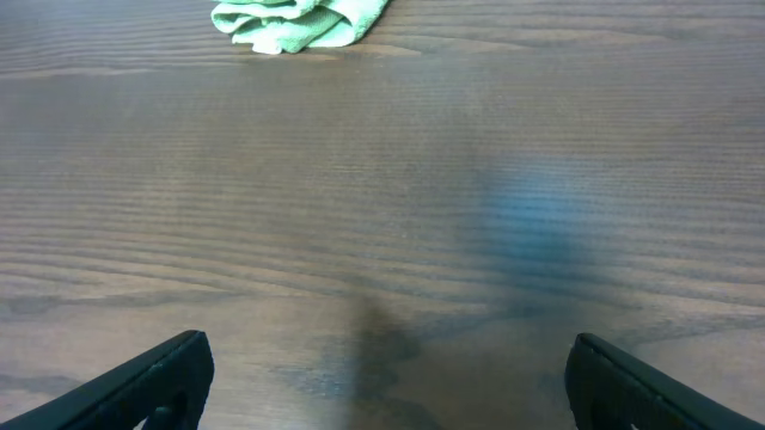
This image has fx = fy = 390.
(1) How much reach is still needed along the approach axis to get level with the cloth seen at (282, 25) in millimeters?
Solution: approximately 244mm
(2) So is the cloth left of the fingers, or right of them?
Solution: left
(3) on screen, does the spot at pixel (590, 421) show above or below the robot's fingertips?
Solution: below
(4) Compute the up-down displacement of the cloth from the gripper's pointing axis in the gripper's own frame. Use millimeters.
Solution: 73mm up
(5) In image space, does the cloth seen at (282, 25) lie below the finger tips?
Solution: no
